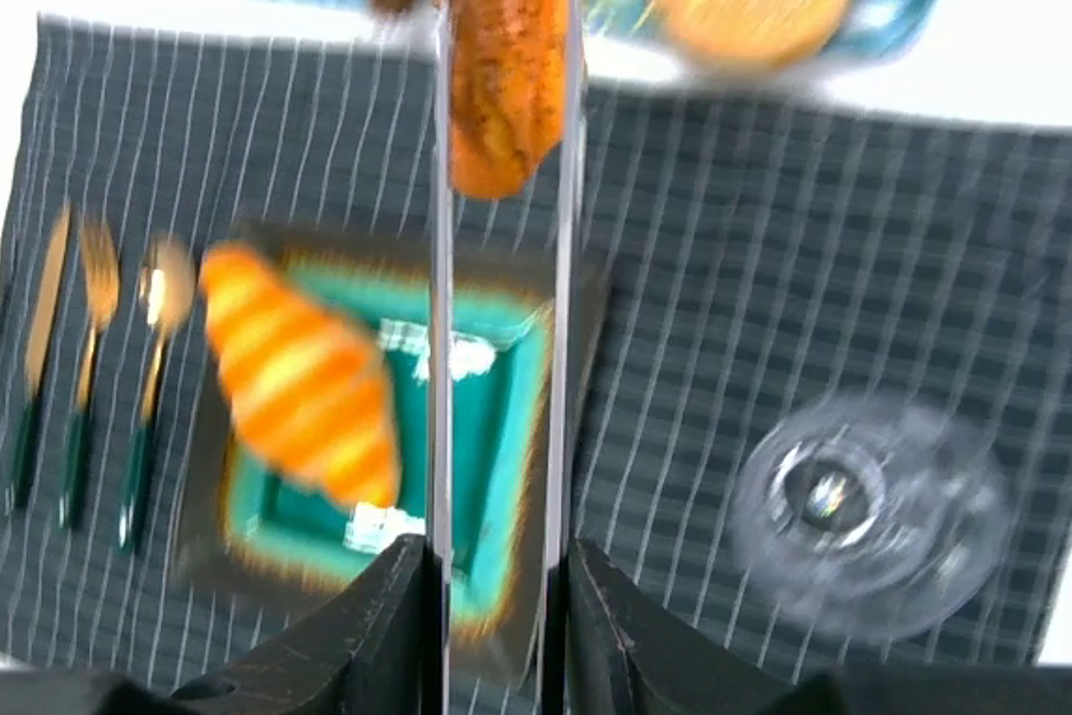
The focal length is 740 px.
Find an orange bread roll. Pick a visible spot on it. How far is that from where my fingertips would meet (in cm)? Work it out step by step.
Where the fingertips would meet: at (493, 549), depth ≈ 14.9 cm
Orange bread roll: at (738, 32), depth ≈ 29.7 cm
Ahead = object depth − fingertip depth = 29.7 − 14.9 = 14.8 cm
Right of the fingertips ≈ 10.0 cm
Down from the fingertips ≈ -18.9 cm
Straight-line distance = √(ahead² + right² + down²) = √(14.8² + 10.0² + (-18.9)²) = 26.0 cm
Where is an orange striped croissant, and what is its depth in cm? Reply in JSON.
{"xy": [302, 373], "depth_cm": 33.9}
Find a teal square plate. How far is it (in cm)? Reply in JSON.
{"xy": [260, 538], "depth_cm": 40.1}
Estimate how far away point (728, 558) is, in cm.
34.2
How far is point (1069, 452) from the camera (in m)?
0.302
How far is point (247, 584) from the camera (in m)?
0.397
